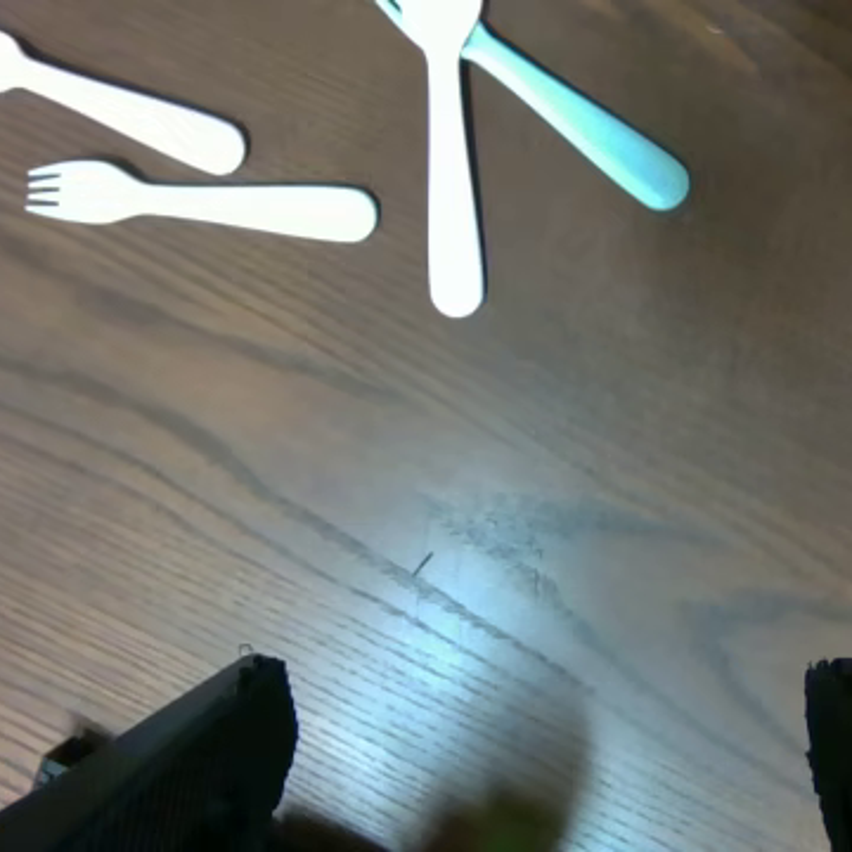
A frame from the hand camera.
Input: Left or right: which way must the jaws travel to line up with the white utensil at (86, 190)?
Output: left
Input: Under 18 cm from my fingertips to the white handle at (195, 138)? (yes/no)
Output: no
